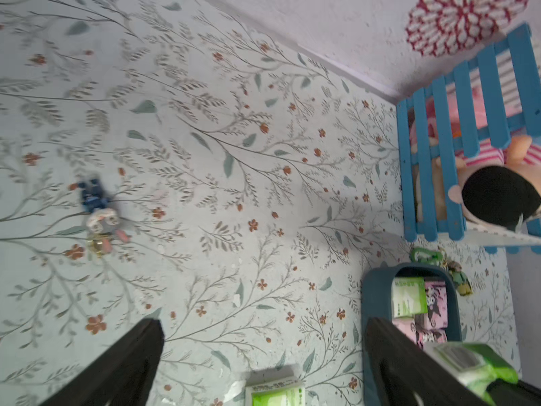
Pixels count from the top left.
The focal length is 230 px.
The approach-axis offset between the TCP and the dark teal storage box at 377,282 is 20.7 centimetres.
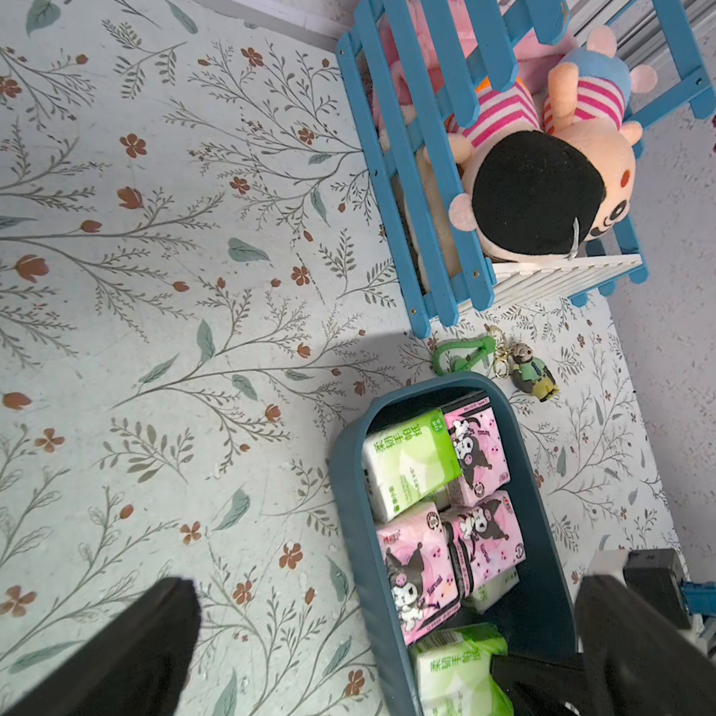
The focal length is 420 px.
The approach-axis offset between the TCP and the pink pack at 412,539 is 14.2 centimetres.
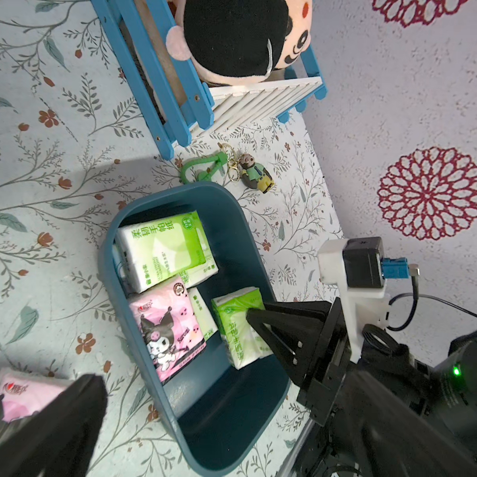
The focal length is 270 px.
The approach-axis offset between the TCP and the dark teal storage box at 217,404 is 13.0 centimetres.
